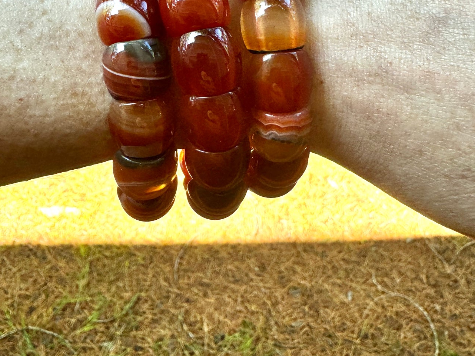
Check whether the distance from the camera to the dark brown bead at column 206, row 62 is below 11 cm.
A. Yes
B. No
Answer: B. No
how far away is the carnelian bracelet at column 202, row 67 from the camera in this shot
A. 19 cm
B. 9 cm
Answer: A. 19 cm
At what distance from the camera does the glossy polished bead at column 193, row 2 appear?
A. 36 cm
B. 19 cm
Answer: B. 19 cm
What's the camera depth reading for pixel column 166, row 154?
A. 20 cm
B. 75 cm
C. 39 cm
D. 143 cm
Answer: A. 20 cm
Let me know the depth of pixel column 138, row 171.
A. 20 cm
B. 33 cm
Answer: A. 20 cm
